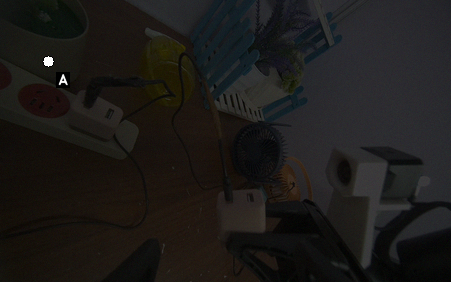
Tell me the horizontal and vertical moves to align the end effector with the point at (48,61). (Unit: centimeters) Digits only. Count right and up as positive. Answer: -19.7, +9.1
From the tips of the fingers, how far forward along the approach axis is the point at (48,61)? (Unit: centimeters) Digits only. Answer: 13.6
